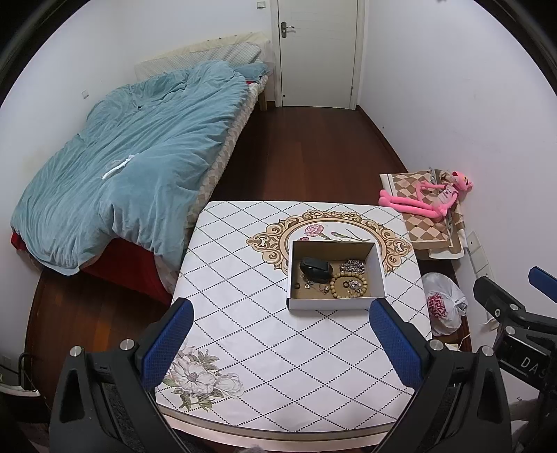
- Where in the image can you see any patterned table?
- [244, 331]
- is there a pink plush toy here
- yes
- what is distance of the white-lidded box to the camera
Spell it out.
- not in view
